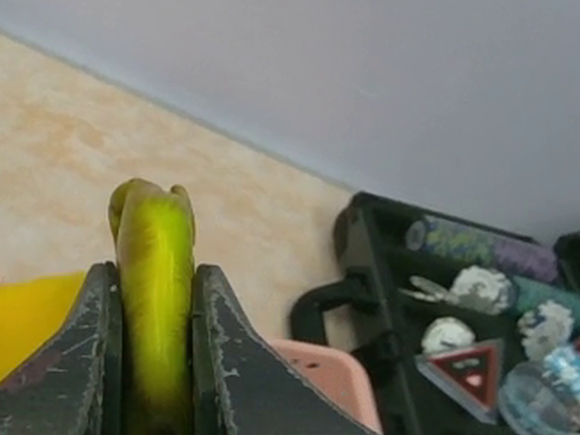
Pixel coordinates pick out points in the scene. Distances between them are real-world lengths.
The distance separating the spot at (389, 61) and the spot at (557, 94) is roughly 5.9 inches.
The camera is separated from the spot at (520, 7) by 25.7 inches.
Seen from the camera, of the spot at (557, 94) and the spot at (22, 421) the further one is the spot at (557, 94).
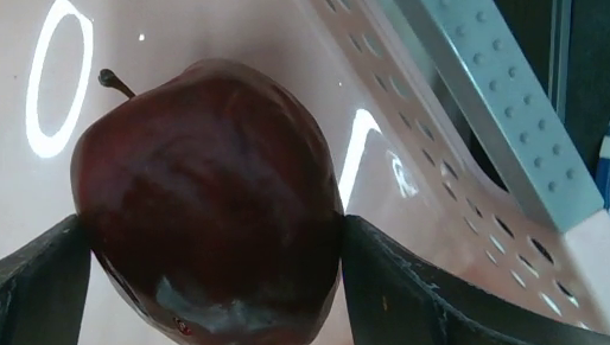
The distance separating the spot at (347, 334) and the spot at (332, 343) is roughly 0.3 inches.
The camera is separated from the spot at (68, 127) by 6.8 inches.
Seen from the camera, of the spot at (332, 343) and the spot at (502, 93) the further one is the spot at (332, 343).
